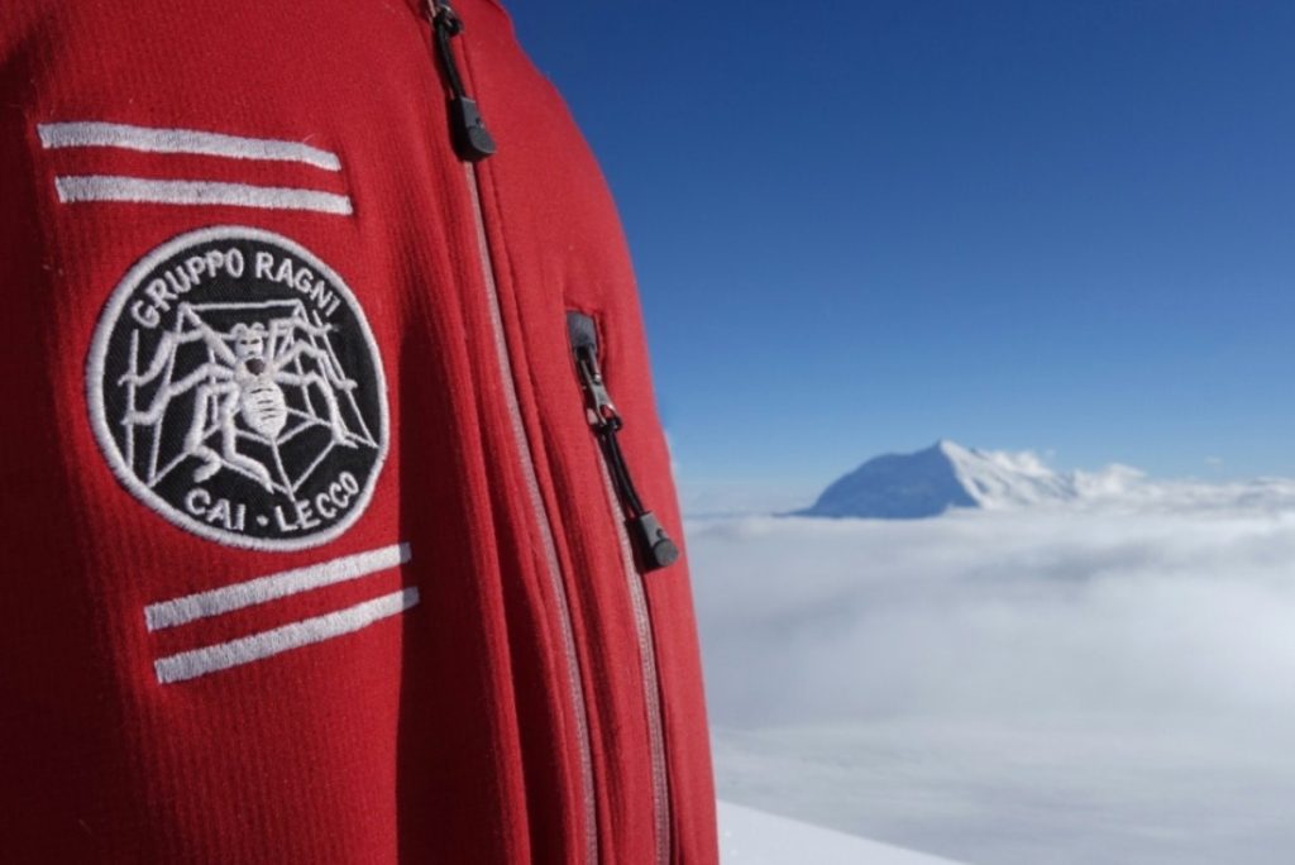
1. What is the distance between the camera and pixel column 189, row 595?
Its depth is about 24.6 centimeters.
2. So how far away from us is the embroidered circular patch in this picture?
About 25.5 centimeters from the camera.
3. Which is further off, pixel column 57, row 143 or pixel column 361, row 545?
Pixel column 361, row 545.
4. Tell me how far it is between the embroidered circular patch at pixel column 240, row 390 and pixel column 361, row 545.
The distance is about 5.0 centimeters.
